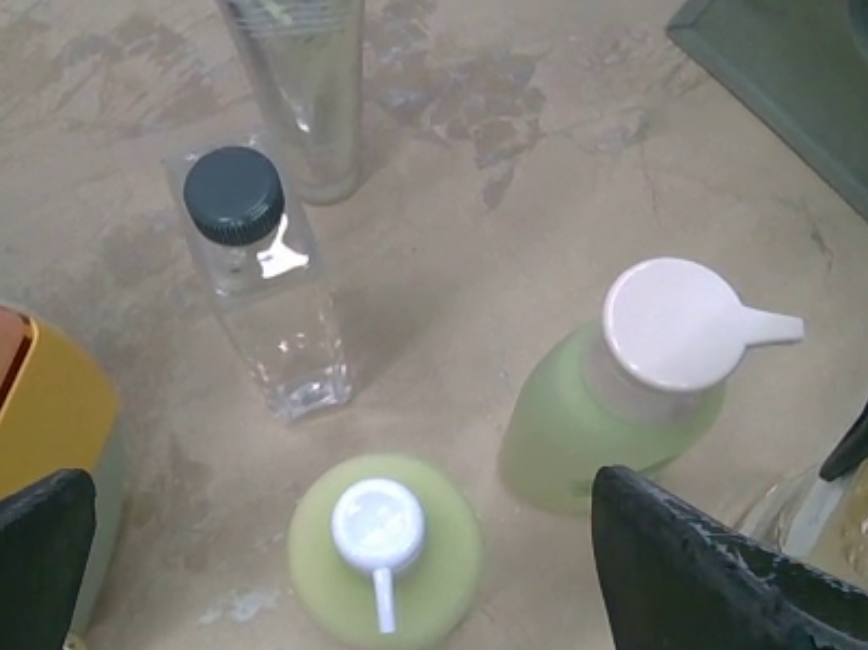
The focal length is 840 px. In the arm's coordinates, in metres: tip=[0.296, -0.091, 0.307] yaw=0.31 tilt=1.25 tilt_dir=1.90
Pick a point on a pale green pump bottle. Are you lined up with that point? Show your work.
Pale green pump bottle: at (627, 391)
Where the gripper would land if lowered straight down: (377, 588)
Gap right in the image ≈ 0.086 m
Gap up in the image ≈ 0.064 m
Image right, in the arm's axes = (cos(yaw), sin(yaw)) = (cos(0.31), sin(0.31)) = (0.952, 0.305)
Image up, in the arm's axes = (-sin(yaw), cos(yaw)) = (-0.305, 0.952)
Move = gap right · image right + gap up · image up = 0.086 · (0.952, 0.305) + 0.064 · (-0.305, 0.952) = (0.062, 0.087) m
Target = tip + move = (0.296, -0.091) + (0.062, 0.087) = (0.358, -0.004) m
Length of the move = √(0.062² + 0.087²) = 0.107 m
Lined up (within 0.02 m)? 0.107 ≥ 0.02, so no
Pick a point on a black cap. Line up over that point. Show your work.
Black cap: at (234, 197)
Where the gripper would land if lowered straight down: (377, 588)
Gap right in the image ≈ -0.050 m
Gap up in the image ≈ 0.135 m
Image right, in the arm's axes = (cos(yaw), sin(yaw)) = (cos(0.31), sin(0.31)) = (0.952, 0.305)
Image up, in the arm's axes = (-sin(yaw), cos(yaw)) = (-0.305, 0.952)
Move = gap right · image right + gap up · image up = -0.050 · (0.952, 0.305) + 0.135 · (-0.305, 0.952) = (-0.089, 0.113) m
Target = tip + move = (0.296, -0.091) + (-0.089, 0.113) = (0.207, 0.022) m
Length of the move = √((-0.089)² + 0.113²) = 0.144 m
Lined up already (within 0.02 m)? 0.144 ≥ 0.02, so no
